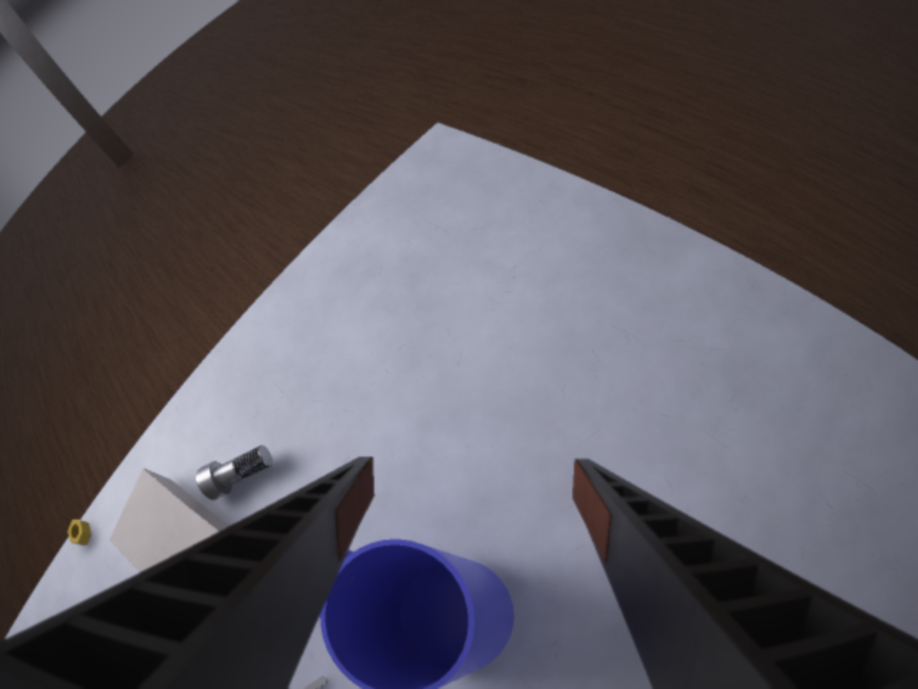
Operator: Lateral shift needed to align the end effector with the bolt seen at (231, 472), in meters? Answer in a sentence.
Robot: The lateral move that lines the hand up with the bolt seen at (231, 472) is 0.201 m left.
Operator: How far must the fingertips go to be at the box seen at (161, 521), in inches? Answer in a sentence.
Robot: Right now, the box seen at (161, 521) is 14.1 in from the gripper tips.
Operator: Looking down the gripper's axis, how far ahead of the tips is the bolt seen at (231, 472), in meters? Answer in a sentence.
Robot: Moving straight along its axis, the tool tip reaches the level of the bolt seen at (231, 472) after 0.236 m.
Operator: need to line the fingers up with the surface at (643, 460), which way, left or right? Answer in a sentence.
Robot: To reach the surface at (643, 460), the hand has to go right.
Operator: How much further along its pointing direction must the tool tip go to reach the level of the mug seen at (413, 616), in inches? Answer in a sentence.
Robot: The remaining forward travel before the fingers are even with the mug seen at (413, 616) is 6.5 in.
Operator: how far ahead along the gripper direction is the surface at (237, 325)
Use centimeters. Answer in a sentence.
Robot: Ignoring sideways offset, the surface at (237, 325) is ahead of the fingertips along the gripper's pointing direction by 35.2 cm.
